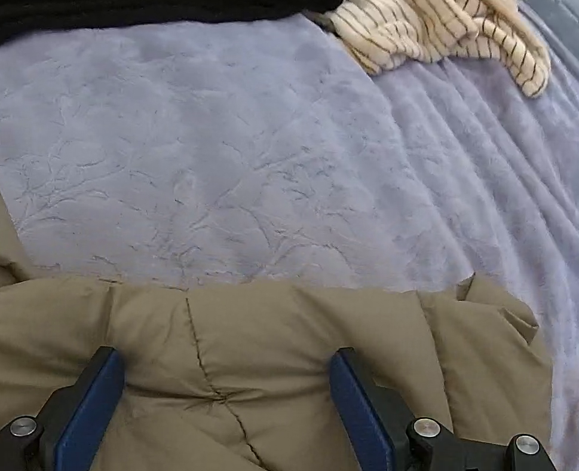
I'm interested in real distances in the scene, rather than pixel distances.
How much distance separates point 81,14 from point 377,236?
347 millimetres

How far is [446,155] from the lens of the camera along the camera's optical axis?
0.334 meters

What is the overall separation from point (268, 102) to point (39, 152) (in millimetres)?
186

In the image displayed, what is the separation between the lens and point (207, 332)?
0.398 feet

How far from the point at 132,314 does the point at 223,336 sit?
3.4 cm

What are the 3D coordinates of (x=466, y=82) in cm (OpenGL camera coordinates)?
(23.2, 19.3, -40.3)

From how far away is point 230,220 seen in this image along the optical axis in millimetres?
246

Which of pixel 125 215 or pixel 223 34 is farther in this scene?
pixel 223 34

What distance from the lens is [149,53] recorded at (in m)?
0.292

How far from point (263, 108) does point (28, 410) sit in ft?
0.886

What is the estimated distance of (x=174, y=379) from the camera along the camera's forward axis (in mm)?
114

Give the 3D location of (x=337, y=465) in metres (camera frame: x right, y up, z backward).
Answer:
(0.019, -0.077, -0.108)

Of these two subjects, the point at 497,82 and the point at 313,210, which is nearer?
the point at 313,210

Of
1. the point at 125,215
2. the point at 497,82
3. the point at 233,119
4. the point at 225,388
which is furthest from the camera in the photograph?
the point at 497,82

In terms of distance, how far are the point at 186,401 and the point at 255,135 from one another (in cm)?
21.4

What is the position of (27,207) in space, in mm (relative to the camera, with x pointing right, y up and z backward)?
(-165, 21, -193)

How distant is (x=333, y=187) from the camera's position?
0.273 metres

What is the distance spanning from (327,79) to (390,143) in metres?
0.085

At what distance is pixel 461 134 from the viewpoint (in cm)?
35.4

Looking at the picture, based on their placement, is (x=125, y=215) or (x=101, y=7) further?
(x=101, y=7)

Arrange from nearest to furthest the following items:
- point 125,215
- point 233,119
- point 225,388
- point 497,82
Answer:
point 225,388 < point 125,215 < point 233,119 < point 497,82

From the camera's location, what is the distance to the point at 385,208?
0.280 m

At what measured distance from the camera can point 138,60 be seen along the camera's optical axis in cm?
28.6
